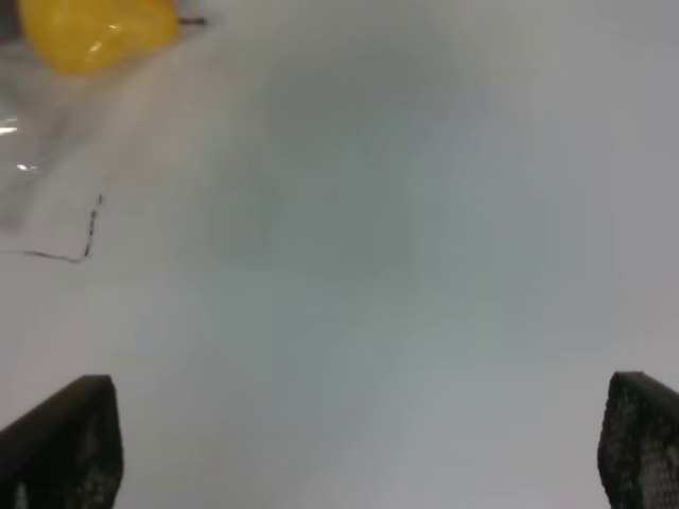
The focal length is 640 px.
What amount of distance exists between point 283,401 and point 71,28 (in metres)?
0.256

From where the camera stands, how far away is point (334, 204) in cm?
42.3

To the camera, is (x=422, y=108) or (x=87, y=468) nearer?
(x=87, y=468)

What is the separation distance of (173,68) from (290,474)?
0.915 feet

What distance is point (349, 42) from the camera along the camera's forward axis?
46.5cm

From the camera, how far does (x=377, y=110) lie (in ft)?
1.473

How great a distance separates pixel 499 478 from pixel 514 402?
0.046 m

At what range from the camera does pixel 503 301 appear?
1.352 feet

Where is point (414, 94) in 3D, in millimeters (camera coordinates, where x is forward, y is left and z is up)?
(456, -55, 117)

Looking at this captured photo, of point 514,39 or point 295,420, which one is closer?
point 295,420

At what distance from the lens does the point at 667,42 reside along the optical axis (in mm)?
495

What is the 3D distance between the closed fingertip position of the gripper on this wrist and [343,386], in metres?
0.268

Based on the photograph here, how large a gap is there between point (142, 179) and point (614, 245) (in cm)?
31.5

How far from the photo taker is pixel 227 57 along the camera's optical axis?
0.450m

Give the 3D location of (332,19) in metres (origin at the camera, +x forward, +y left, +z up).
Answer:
(0.470, 0.003, 0.175)

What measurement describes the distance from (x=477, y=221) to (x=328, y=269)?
0.107 m

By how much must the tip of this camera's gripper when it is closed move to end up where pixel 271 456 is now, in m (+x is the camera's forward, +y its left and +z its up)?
(0.247, 0.042, -0.082)

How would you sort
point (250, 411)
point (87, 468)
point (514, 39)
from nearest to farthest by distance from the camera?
point (87, 468) → point (250, 411) → point (514, 39)

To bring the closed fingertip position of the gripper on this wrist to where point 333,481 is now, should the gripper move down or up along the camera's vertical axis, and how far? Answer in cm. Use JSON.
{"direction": "down", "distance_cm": 9.6}

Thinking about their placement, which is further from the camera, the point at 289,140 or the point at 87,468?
the point at 289,140

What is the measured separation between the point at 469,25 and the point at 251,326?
277 mm

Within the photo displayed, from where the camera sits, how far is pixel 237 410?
14.69 inches

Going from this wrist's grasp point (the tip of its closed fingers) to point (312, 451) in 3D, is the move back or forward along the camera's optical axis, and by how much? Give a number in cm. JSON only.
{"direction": "forward", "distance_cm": 25.0}

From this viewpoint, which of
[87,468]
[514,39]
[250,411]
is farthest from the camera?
[514,39]

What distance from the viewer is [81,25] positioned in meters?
0.386

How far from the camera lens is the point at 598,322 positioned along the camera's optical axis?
1.358 feet

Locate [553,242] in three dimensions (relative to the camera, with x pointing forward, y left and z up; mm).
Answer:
(429, -144, 11)
